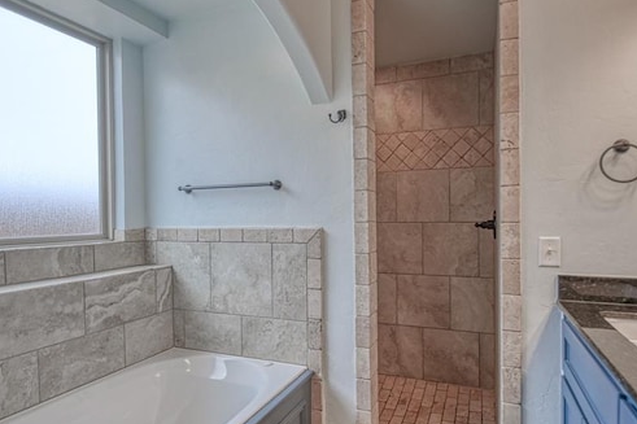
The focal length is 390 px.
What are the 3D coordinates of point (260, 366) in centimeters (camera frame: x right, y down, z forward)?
(-32, 86, 218)

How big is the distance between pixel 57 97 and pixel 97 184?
1.81 feet

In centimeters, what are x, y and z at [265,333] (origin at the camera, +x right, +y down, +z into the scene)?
(-30, 70, 227)

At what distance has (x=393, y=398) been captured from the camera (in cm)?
286

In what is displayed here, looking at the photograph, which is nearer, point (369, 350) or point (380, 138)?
point (369, 350)

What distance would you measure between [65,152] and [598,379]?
2757 mm

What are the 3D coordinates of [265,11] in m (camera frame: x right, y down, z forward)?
(-0.24, -0.91, 1.76)

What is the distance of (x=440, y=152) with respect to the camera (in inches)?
120

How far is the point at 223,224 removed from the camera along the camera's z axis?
2408 millimetres

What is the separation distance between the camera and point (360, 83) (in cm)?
203

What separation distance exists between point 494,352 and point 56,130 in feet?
10.4

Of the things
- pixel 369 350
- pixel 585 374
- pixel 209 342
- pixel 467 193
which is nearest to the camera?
pixel 585 374

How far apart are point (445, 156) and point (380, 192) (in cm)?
60

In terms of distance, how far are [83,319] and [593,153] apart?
253cm

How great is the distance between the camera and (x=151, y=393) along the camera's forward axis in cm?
215

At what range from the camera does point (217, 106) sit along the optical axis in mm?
2429

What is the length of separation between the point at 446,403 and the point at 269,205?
1.91m

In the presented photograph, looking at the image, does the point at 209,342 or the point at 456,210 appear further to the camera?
the point at 456,210

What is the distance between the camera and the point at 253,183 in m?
2.31

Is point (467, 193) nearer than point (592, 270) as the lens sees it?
No

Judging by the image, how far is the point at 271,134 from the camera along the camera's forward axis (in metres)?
2.27

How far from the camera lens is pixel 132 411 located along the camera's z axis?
2.04 meters

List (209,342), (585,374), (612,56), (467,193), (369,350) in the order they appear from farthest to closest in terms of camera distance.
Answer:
(467,193) → (209,342) → (369,350) → (612,56) → (585,374)
